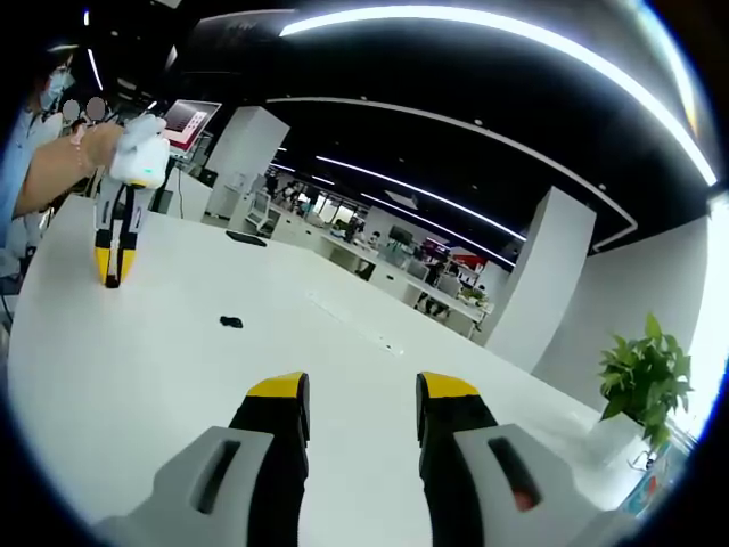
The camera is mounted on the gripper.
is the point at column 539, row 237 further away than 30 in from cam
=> yes
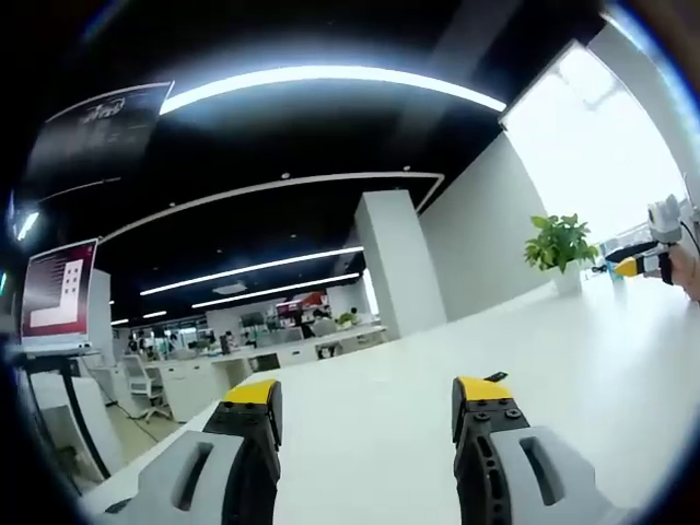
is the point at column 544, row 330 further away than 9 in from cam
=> yes
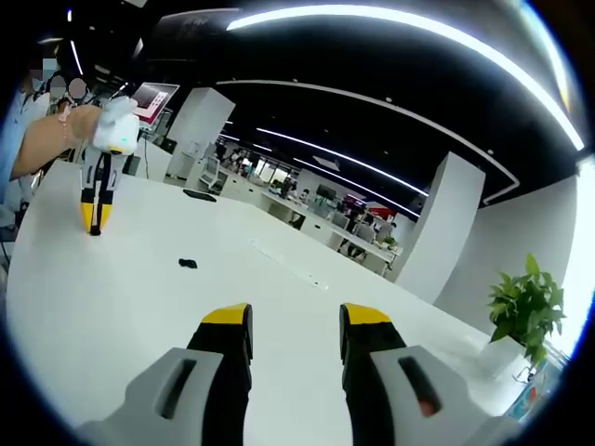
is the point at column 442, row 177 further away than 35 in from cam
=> yes
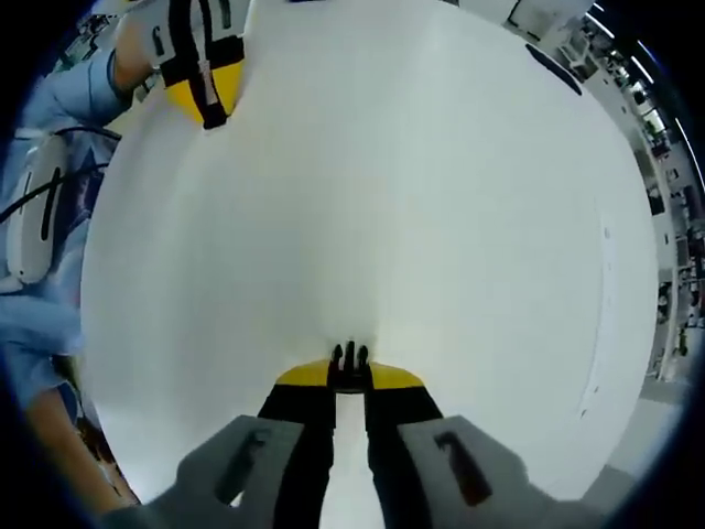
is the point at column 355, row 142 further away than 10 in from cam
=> no
